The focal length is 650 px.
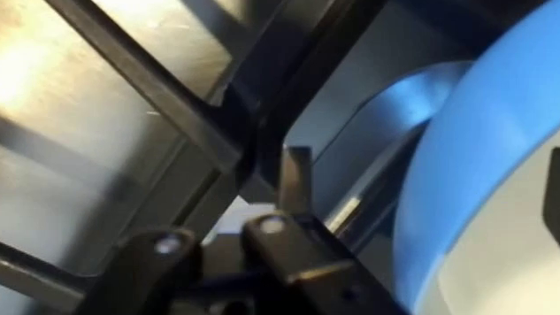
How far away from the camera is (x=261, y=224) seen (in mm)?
124

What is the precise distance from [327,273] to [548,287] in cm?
14.3

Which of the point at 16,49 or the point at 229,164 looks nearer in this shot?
the point at 229,164

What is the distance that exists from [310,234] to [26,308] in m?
0.261

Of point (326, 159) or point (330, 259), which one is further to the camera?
point (326, 159)

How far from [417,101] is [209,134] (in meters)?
0.100

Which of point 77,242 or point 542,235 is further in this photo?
point 77,242

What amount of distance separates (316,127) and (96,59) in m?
0.094

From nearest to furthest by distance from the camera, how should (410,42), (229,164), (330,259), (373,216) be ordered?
(330,259) < (229,164) < (410,42) < (373,216)

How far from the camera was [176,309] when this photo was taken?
4.22 inches

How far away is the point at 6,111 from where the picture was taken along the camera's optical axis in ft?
0.911

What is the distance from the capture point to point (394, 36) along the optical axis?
0.246 metres

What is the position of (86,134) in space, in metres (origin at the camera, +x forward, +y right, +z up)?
(0.284, -0.084, 0.010)

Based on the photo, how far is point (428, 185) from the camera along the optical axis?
14.5cm

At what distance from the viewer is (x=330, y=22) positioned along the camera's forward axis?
7.90 inches

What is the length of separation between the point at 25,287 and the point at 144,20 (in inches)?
4.15

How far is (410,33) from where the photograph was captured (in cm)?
24.5

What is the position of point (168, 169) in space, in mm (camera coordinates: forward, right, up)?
(237, -40, -4)

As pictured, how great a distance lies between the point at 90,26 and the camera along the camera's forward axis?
18.0 cm

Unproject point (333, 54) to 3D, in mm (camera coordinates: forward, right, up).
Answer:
(207, 17, 33)

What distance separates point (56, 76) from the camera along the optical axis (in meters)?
0.270

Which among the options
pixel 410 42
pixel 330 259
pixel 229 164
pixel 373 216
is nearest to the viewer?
pixel 330 259
